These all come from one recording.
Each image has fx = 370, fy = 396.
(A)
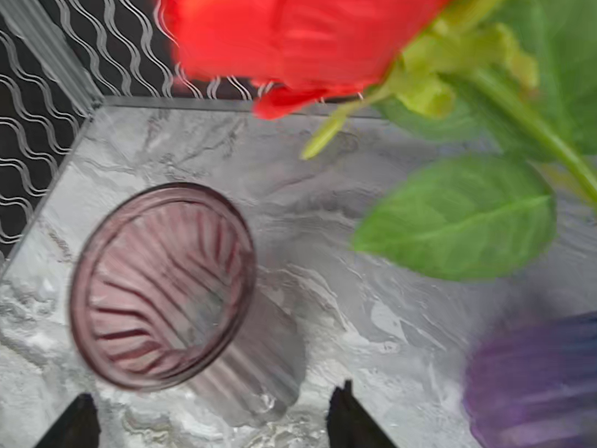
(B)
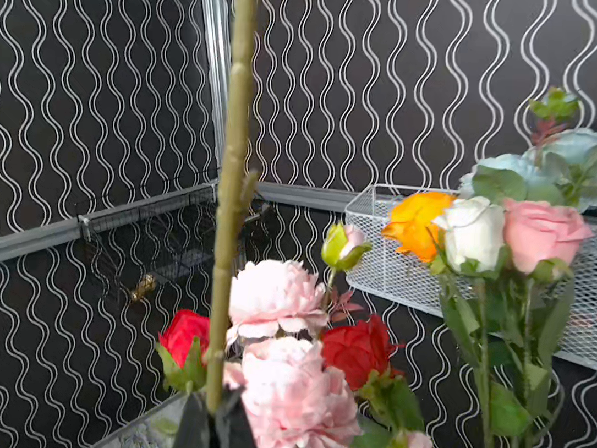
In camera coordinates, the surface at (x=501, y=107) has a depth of 20.7 inches.
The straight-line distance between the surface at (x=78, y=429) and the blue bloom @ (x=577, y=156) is 33.6 inches.
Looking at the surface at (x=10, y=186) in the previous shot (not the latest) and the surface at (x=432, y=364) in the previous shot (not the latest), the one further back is the surface at (x=10, y=186) in the previous shot (not the latest).
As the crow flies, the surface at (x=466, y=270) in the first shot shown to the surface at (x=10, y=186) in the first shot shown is 24.2 inches.
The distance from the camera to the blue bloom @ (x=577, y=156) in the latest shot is 15.1 inches.
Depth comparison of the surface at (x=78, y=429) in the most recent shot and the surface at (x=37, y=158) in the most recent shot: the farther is the surface at (x=78, y=429) in the most recent shot.
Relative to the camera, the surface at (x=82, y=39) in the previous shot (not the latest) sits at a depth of 20.0 inches.
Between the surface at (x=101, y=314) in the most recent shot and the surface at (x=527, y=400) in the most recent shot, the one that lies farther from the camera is the surface at (x=101, y=314) in the most recent shot.
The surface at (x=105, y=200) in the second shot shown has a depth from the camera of 25.3 inches.
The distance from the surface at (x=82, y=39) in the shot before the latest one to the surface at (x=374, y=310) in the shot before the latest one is 21.5 inches.
